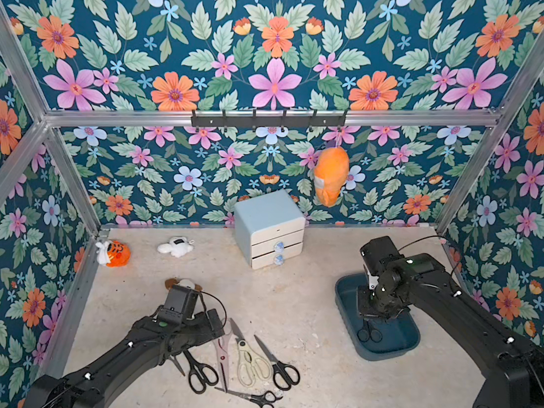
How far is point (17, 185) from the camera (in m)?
0.889
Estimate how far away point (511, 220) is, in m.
0.942
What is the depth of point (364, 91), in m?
0.918
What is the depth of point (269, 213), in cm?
104.8
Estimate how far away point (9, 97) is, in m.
0.849
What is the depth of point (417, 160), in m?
1.084
